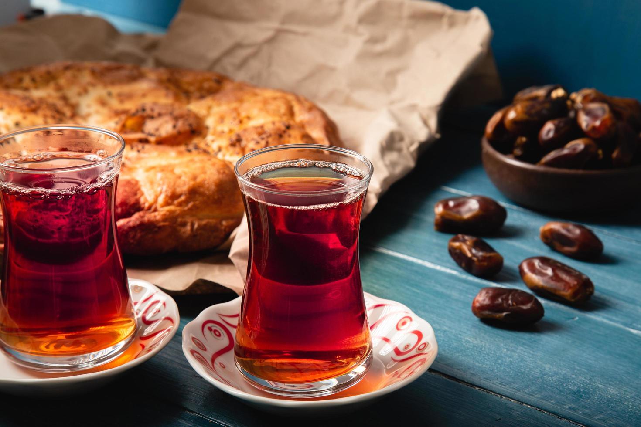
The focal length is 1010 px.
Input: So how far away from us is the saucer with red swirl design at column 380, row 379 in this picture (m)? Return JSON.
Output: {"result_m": 0.415}
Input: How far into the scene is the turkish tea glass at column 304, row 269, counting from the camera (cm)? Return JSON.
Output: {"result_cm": 40.0}
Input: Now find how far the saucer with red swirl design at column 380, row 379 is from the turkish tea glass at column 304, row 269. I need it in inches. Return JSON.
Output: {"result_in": 2.3}
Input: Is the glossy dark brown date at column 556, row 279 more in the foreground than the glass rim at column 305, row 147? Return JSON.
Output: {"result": false}
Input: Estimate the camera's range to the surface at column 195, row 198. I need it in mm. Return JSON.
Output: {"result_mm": 553}
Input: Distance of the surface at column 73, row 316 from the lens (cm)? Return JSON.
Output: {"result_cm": 41.5}
